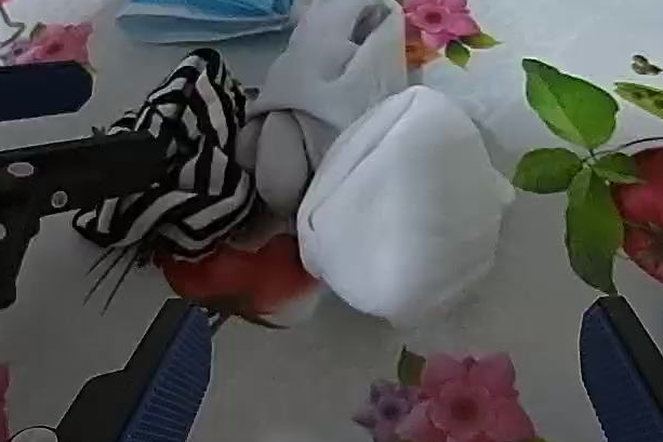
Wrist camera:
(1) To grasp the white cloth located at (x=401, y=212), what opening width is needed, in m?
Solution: 0.060 meters, roughly.
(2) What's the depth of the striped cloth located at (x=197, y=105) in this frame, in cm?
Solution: 22.2 centimeters from the camera.
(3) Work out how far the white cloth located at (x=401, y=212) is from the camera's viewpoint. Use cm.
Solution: 18.3 centimeters or so.
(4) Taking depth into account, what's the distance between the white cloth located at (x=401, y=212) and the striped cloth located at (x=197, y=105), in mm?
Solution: 86 millimeters
